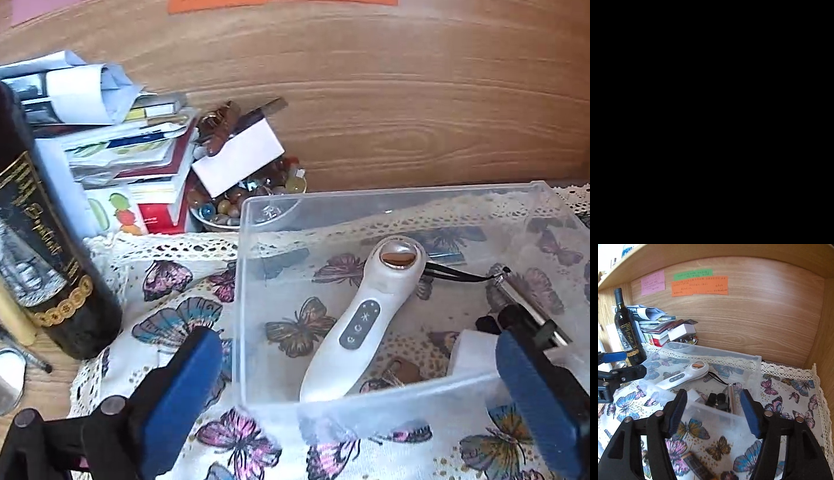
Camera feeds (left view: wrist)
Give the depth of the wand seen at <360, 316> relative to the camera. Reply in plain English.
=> Depth: 23.8 centimeters.
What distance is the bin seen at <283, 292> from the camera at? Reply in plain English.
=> It's 28.7 centimeters away.
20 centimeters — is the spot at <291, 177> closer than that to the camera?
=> no
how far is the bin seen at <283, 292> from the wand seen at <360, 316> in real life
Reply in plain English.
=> Around 7.3 centimeters, point to point.
